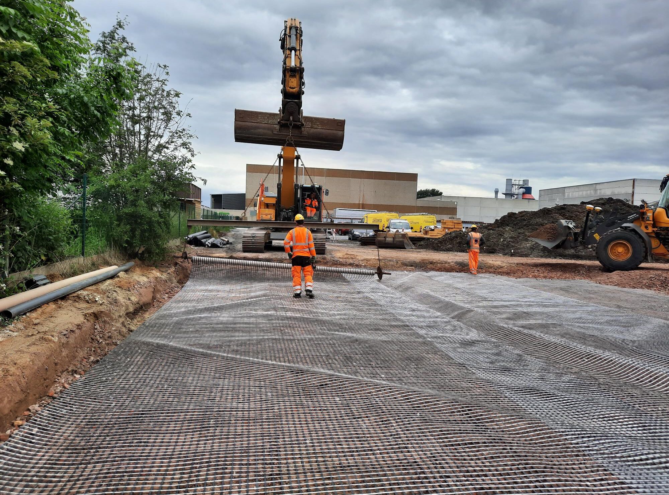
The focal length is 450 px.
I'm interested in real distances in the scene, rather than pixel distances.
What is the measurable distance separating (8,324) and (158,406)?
232 centimetres

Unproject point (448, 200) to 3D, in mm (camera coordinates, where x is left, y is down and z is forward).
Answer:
(-16379, -6827, 64375)

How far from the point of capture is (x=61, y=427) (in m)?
2.88

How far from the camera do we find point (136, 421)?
9.57 ft

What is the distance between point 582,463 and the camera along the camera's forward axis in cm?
253

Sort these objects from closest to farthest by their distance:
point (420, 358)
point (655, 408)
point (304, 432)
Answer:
point (304, 432)
point (655, 408)
point (420, 358)

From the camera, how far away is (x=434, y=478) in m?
2.31

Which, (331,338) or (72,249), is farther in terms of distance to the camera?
(72,249)

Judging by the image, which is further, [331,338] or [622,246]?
[622,246]

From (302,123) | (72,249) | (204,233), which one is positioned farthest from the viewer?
(204,233)

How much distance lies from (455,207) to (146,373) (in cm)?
6339

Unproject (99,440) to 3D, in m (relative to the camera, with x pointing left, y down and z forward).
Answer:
(1.41, 1.16, 2.68)

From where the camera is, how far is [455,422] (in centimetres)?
296

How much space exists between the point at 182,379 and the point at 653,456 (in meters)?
3.29

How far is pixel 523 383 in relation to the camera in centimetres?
387

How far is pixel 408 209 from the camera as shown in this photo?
219 feet

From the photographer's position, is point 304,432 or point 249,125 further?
point 249,125

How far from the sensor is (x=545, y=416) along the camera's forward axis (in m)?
3.16

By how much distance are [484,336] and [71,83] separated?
5.93m

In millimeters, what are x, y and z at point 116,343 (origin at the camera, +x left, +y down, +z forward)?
(2578, 1136, 5289)

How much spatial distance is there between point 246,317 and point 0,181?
3022mm

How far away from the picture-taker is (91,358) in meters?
4.73

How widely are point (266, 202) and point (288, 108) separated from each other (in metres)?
4.47
